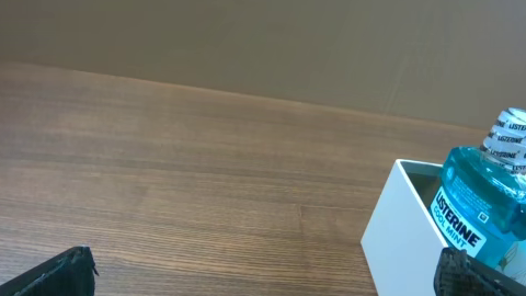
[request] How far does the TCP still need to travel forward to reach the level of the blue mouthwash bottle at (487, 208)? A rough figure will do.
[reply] 12 cm.
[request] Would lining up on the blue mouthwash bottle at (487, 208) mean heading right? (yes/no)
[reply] Yes.
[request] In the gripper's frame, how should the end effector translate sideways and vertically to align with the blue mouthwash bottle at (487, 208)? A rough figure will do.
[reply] 15 cm to the right; 7 cm down.
